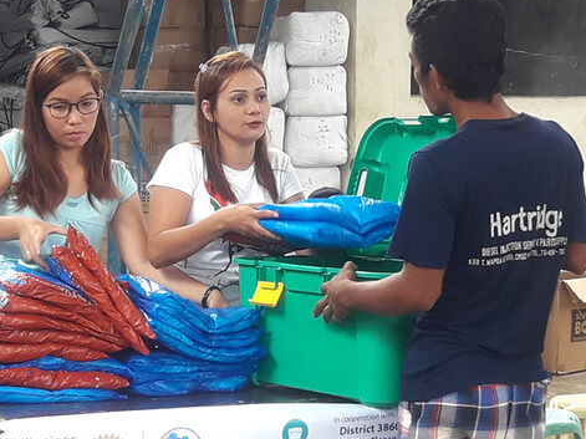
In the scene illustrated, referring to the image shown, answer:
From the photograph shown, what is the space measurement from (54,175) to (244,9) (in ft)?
14.0

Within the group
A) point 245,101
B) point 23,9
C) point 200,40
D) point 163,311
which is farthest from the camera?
point 23,9

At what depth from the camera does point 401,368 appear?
260cm

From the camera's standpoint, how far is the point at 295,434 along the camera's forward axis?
264 centimetres

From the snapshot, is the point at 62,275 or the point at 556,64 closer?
the point at 62,275

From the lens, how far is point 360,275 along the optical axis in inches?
101

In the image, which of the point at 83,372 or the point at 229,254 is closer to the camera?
the point at 83,372

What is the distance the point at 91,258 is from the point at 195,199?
0.55 m

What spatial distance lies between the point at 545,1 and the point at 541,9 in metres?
0.06

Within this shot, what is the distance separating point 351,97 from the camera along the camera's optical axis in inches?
285

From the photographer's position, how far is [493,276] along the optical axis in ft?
7.69

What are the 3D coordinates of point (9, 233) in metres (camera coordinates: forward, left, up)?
(2.91, 0.68, -0.03)

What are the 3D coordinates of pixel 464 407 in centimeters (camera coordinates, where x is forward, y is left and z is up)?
(237, -34, -37)

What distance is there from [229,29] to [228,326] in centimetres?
362

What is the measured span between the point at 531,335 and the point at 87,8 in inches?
270

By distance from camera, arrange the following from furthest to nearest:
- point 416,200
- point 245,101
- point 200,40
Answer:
1. point 200,40
2. point 245,101
3. point 416,200

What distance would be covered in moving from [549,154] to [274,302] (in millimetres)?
727

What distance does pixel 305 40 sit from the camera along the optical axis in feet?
22.9

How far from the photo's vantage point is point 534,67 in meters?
8.50

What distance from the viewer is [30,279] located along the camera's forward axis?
2.58 meters

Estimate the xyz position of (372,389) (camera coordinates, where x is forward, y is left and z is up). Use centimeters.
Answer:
(261, -17, -37)

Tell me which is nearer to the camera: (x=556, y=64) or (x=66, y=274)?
(x=66, y=274)

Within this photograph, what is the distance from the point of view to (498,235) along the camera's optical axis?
2316 millimetres
